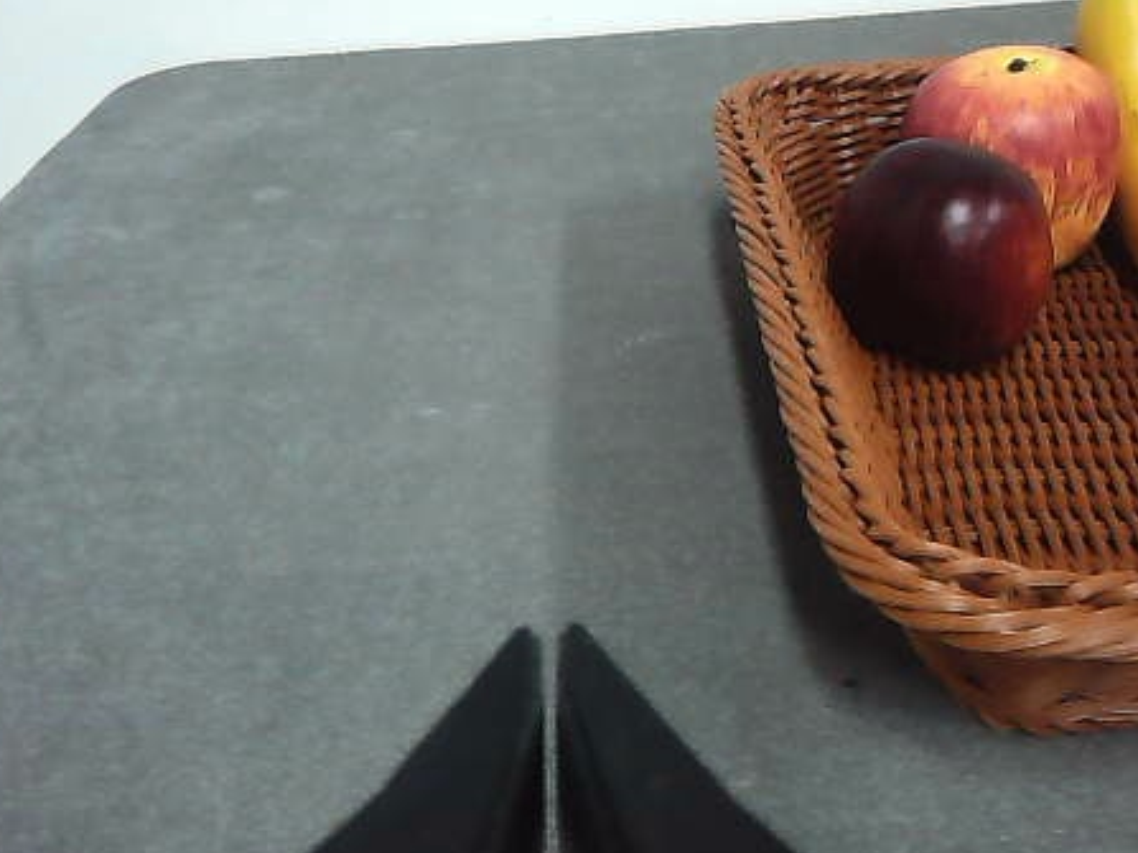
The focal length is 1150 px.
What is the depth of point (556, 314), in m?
0.418
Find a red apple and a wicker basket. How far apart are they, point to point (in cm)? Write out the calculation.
Red apple: pixel (1032, 103), depth ≈ 35.7 cm
Wicker basket: pixel (1101, 535), depth ≈ 28.1 cm
Difference across the image ≈ 12.4 cm
Depth difference = 35.7 - 28.1 = 7.6 cm
Total distance = sqrt(difference across the image^2 + depth difference^2) = sqrt(12.4^2 + 7.6^2) = 14.5 cm
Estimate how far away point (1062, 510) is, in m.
0.290
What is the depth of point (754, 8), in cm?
70.0
